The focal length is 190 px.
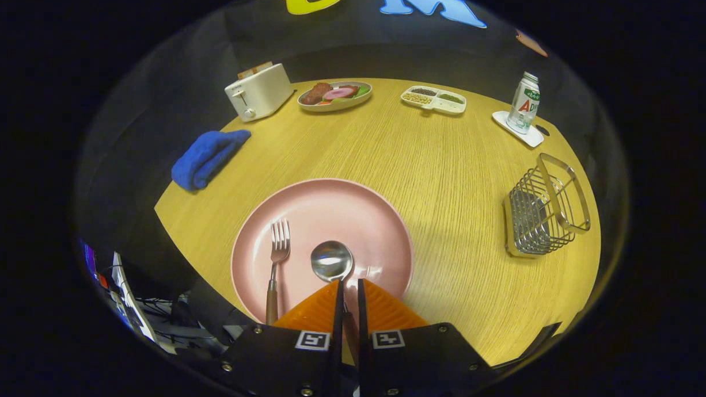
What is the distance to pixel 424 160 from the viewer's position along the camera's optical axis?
27.0cm

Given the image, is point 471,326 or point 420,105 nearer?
point 471,326

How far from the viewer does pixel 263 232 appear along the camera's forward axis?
21.7cm

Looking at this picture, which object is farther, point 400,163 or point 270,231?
point 400,163

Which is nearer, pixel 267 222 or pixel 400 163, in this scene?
pixel 267 222

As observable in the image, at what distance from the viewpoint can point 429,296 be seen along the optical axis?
15.6 centimetres

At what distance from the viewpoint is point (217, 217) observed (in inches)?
10.29

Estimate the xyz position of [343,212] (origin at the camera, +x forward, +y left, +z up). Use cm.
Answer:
(22.0, 1.1, -1.9)

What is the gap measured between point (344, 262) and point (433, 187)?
15.7 centimetres

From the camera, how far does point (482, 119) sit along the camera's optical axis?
1.108 ft

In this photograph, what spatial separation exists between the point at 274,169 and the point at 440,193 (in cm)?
26.7

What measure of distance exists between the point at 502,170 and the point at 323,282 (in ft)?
1.055

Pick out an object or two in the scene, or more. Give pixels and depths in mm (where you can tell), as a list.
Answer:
- wire cutlery holder (541, 209)
- pink plate (376, 221): 203 mm
- fork (278, 252): 199 mm
- tabletop (440, 160): 266 mm
- spoon (332, 262): 186 mm

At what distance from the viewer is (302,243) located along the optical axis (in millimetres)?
208

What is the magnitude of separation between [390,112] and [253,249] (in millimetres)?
404

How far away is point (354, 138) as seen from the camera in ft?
1.073

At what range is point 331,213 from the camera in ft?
0.731

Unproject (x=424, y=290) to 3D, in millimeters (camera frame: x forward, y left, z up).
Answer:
(161, -73, -107)
